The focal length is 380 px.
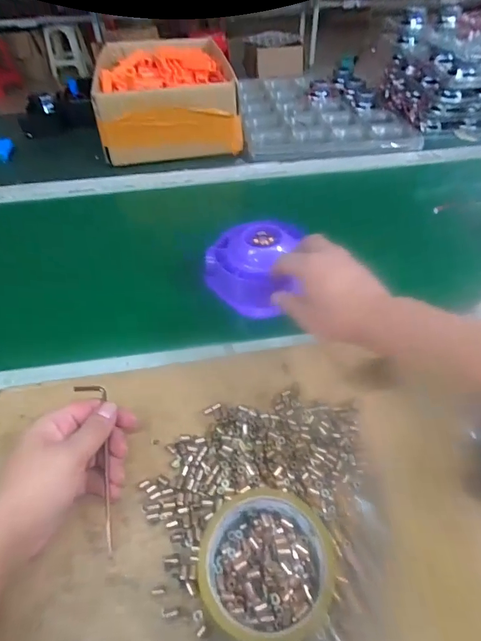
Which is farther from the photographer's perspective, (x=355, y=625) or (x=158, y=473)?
(x=158, y=473)

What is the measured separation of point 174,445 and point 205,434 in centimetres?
3.0

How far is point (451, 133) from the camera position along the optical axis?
854 mm

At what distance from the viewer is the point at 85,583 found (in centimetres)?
28.4

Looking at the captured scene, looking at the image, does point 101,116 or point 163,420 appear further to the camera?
point 101,116

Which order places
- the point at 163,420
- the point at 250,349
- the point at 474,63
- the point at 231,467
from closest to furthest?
1. the point at 231,467
2. the point at 163,420
3. the point at 250,349
4. the point at 474,63

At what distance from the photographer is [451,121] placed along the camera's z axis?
86.8 centimetres

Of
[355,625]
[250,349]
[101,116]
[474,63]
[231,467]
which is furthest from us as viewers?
[474,63]

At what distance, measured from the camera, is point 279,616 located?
26.0 centimetres

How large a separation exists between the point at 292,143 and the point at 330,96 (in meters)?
0.31

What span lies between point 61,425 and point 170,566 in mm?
137

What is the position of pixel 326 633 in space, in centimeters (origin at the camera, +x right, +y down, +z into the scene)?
(6.0, 21.8, 26.7)

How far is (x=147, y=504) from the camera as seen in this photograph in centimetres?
31.8

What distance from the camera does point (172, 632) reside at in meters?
0.27

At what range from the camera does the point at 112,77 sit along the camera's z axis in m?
0.76

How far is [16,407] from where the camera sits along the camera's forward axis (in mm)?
390

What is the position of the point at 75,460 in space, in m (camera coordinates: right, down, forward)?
(-0.125, 0.105, 0.289)

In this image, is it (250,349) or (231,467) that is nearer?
(231,467)

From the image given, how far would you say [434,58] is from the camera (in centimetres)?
82.1

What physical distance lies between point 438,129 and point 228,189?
49.0 centimetres

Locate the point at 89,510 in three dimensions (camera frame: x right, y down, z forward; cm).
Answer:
(-12.4, 15.6, 31.6)

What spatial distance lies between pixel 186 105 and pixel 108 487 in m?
0.67

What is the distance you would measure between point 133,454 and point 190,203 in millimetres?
694
